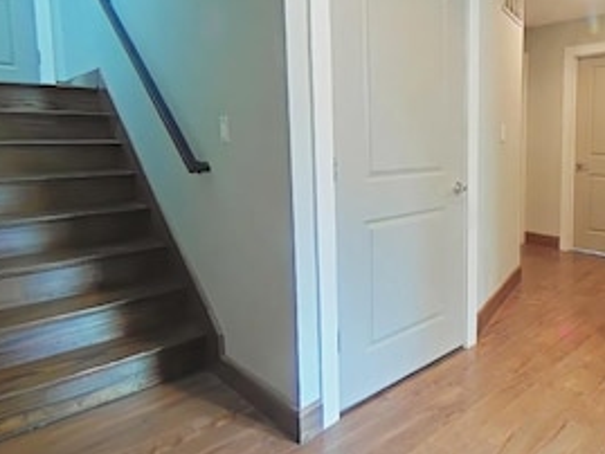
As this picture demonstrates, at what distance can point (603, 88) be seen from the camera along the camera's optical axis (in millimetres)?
3655

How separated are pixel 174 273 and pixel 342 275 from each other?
46.0 inches

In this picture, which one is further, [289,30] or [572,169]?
[572,169]

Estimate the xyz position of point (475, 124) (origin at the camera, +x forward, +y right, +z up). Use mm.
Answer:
(2329, 910, 537)

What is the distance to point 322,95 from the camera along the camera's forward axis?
1.81 meters

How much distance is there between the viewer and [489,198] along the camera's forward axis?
2754 millimetres

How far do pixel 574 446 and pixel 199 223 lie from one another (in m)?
1.91

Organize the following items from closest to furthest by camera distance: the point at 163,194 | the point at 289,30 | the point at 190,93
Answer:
1. the point at 289,30
2. the point at 190,93
3. the point at 163,194

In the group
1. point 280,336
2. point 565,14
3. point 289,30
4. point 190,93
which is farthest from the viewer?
point 565,14

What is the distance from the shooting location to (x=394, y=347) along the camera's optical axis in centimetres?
224

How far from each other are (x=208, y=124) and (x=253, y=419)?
126 centimetres

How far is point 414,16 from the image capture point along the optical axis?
6.66 ft

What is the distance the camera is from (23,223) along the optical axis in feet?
9.40

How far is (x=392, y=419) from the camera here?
80.1 inches

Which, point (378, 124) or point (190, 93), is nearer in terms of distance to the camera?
point (378, 124)

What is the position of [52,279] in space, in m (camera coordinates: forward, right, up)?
(2.76, -1.05, -0.21)

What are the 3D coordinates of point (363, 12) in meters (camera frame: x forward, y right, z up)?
(1.88, 0.26, 0.87)

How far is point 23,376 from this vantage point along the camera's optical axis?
243 centimetres

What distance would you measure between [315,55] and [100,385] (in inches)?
65.2

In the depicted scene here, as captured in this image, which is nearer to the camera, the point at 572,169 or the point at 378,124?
the point at 378,124

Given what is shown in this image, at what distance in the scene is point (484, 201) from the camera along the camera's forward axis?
271 cm

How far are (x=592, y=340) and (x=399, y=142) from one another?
1578mm

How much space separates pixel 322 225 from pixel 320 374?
1.90ft
